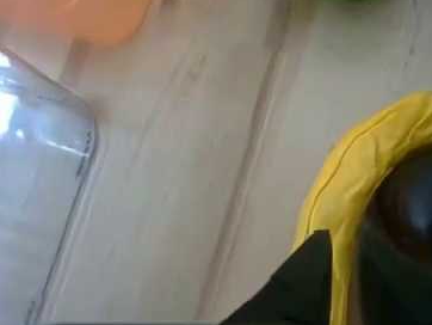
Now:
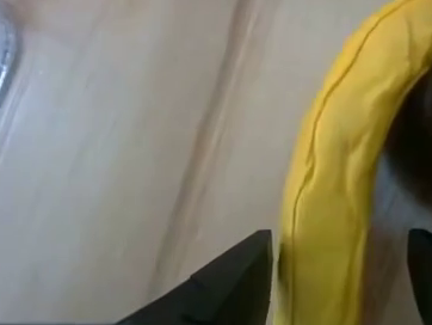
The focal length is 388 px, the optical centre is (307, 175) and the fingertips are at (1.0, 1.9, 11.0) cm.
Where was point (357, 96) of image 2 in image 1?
[338, 194]
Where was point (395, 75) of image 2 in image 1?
[365, 179]
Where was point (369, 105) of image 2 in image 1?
[347, 201]
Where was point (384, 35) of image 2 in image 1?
[358, 150]
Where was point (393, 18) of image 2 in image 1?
[364, 137]
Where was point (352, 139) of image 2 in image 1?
[335, 225]
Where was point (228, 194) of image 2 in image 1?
[251, 250]
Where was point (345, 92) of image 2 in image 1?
[330, 191]
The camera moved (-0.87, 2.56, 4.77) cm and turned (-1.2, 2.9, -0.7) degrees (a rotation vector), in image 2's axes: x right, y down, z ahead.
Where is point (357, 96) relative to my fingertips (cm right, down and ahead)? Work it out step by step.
In image 1: (338, 194)
Lens distortion: small
With the camera's turn undone = (338, 194) rotated by (1.2, -2.9, 0.7) degrees = (318, 186)
Parallax in y = 186 - 96 = 90 px
Pixels from centre = 186 - 175 = 11 px
Depth = (focal length × move down - pixels from centre × move ahead) / parallax = (388 × 2.56 - 11 × 4.77) / 90 = (993.28 - 52.47) / 90 = 940.81 / 90 = 10.5 cm
Right of the camera = (x - centre x) × depth / focal length = (357 - 307) × 10.5 / 388 = 1.4 cm
Down from the camera = (y - centre y) × depth / focal length = (96 - 175) × 10.5 / 388 = -2.1 cm
Offset = (right, down, depth) - fingertips = (1.4, -2.1, 10.5) - (1.0, 1.9, 11.0) = (0.4, -4.0, -0.5) cm
Between the fingers? no
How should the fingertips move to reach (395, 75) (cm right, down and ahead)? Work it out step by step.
In image 1: (365, 179)
Lens distortion: small
With the camera's turn undone = (365, 179) rotated by (1.2, -2.9, 0.7) degrees = (345, 171)
Parallax in y = 171 - 75 = 96 px
Pixels from centre = 171 - 175 = -4 px
Depth = (focal length × move down - pixels from centre × move ahead) / parallax = (388 × 2.56 - (-4) × 4.77) / 96 = (993.28 - (-19.08)) / 96 = 1012.36 / 96 = 10.5 cm
Right of the camera = (x - centre x) × depth / focal length = (395 - 307) × 10.5 / 388 = 2.4 cm
Down from the camera = (y - centre y) × depth / focal length = (75 - 175) × 10.5 / 388 = -2.7 cm
Offset = (right, down, depth) - fingertips = (2.4, -2.7, 10.5) - (1.0, 1.9, 11.0) = (1.4, -4.6, -0.5) cm
Between the fingers? no
